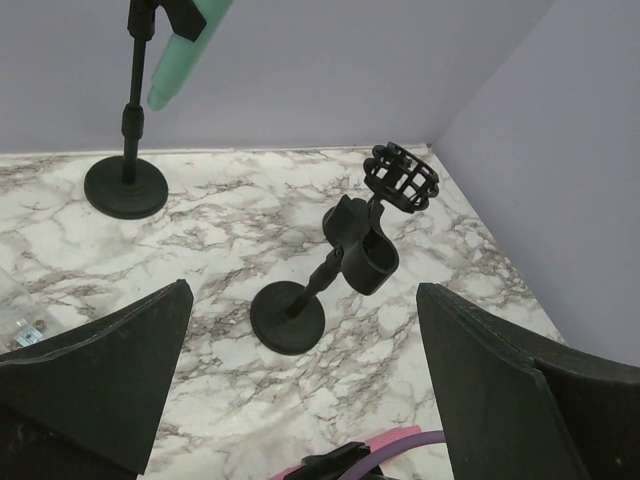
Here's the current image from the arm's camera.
### Would swinging the camera right bring the mint-green microphone closer to the middle of the image?
No

### If the mint-green microphone were pushed a little toward the right edge of the frame, would it get farther from the centre?
No

